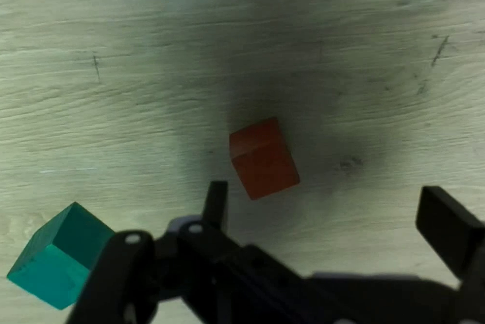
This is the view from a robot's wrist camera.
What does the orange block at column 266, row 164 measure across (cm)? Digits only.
3.9

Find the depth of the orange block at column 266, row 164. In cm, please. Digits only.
24.3

